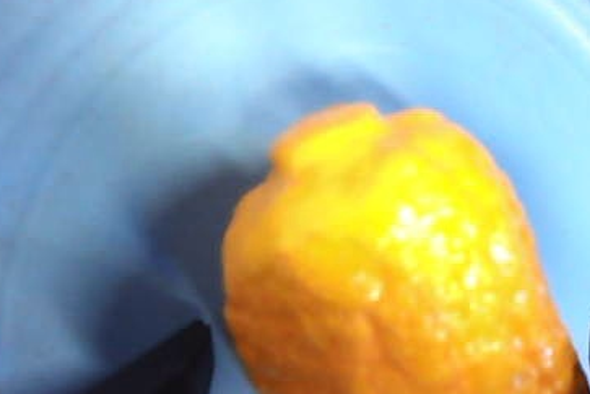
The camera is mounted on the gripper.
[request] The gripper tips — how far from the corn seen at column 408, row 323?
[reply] Around 0.7 inches, I'd say.
